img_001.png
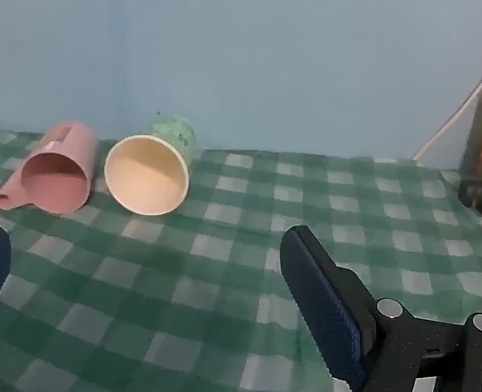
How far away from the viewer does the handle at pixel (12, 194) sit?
About 0.337 m.
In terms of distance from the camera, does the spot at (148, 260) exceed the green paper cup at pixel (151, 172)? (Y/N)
N.
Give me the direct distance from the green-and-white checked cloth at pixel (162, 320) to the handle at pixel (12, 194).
About 0.212 m.
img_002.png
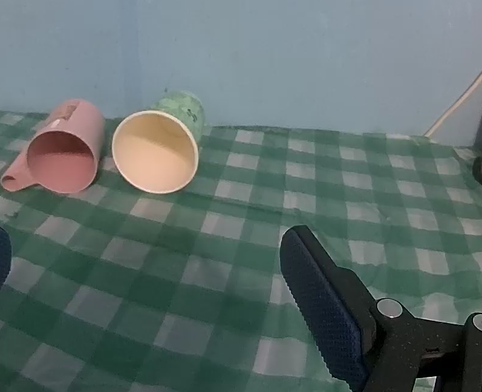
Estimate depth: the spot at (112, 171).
About 0.390 m.
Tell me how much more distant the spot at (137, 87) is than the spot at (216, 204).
About 0.107 m.
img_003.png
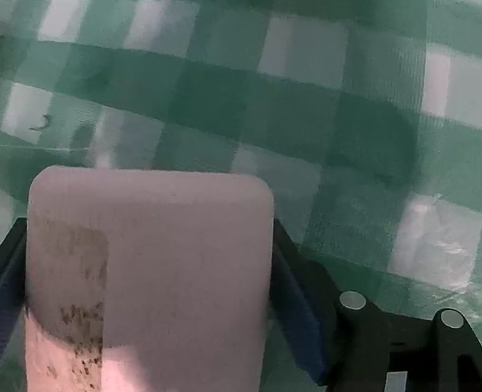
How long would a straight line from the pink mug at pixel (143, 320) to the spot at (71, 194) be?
About 0.034 m.
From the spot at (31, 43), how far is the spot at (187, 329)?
About 0.192 m.
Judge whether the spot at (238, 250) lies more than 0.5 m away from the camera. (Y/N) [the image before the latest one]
N.
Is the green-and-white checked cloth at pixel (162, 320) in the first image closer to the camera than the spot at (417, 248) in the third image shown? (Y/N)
N.
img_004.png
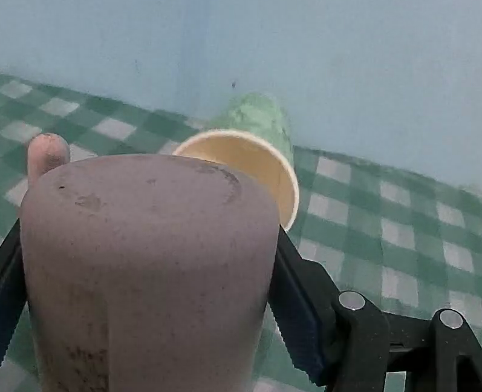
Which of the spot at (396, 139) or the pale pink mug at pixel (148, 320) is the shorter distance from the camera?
The pale pink mug at pixel (148, 320).
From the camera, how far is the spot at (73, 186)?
About 0.083 m.
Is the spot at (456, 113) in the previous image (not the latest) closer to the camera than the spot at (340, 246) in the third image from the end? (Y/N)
Y.
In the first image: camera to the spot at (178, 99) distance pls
About 0.477 m.
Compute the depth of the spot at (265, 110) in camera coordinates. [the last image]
About 0.272 m.
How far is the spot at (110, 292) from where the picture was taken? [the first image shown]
About 0.284 m.
